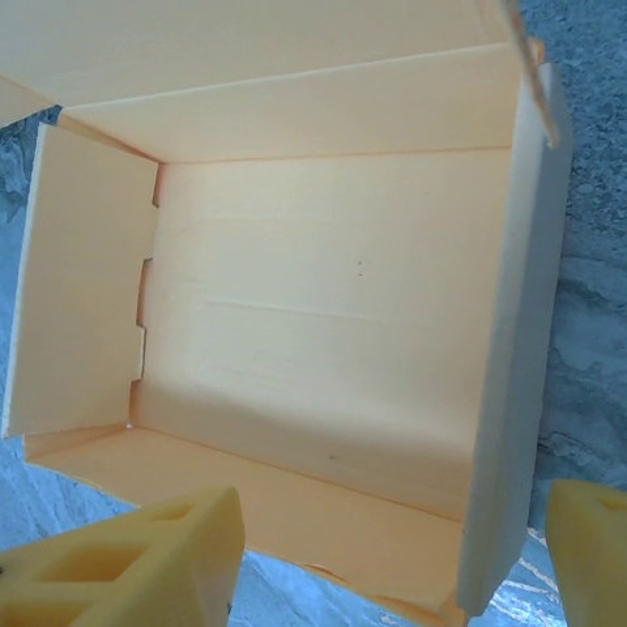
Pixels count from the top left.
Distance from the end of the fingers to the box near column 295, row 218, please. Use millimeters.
Looks like 100 millimeters.
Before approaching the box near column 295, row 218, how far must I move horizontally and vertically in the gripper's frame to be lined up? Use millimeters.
Go 30 millimeters left and 30 millimeters up.
